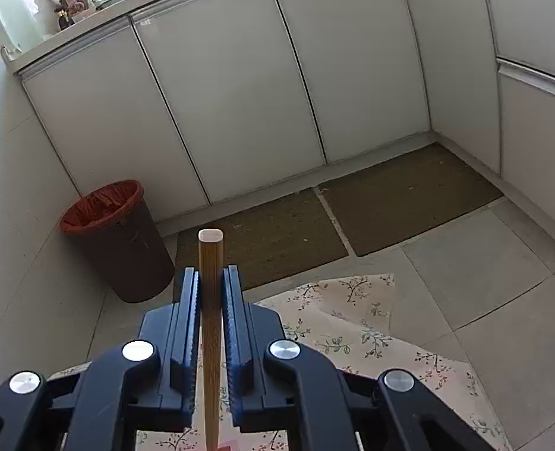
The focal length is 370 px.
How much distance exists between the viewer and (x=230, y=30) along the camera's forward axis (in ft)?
2.951

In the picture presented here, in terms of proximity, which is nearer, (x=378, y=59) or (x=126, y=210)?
(x=126, y=210)

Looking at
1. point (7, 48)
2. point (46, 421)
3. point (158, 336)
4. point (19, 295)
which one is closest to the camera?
point (46, 421)

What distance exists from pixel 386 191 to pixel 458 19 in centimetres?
56.6

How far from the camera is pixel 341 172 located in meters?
1.235

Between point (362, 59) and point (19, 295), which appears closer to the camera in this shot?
point (19, 295)

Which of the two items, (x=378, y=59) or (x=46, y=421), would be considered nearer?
(x=46, y=421)

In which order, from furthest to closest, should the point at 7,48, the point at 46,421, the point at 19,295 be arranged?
1. the point at 7,48
2. the point at 19,295
3. the point at 46,421

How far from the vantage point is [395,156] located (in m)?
1.244

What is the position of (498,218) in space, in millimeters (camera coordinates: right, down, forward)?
(614, -2, 874)

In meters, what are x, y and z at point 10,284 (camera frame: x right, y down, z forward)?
(-0.592, 0.151, 0.661)

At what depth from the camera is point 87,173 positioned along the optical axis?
3.466 ft

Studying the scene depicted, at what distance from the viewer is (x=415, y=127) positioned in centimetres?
117.4

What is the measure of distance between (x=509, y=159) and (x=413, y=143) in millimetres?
460

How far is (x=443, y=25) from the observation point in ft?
2.680

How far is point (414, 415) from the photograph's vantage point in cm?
6.3

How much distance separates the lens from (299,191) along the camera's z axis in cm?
125.1

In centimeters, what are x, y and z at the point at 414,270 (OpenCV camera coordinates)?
(33.6, 11.3, 84.6)

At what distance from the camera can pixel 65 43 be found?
31.95 inches

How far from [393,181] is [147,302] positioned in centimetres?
85.5

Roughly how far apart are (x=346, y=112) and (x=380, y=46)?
0.786ft

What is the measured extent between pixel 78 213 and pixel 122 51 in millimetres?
499

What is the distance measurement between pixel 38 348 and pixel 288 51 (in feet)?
3.367
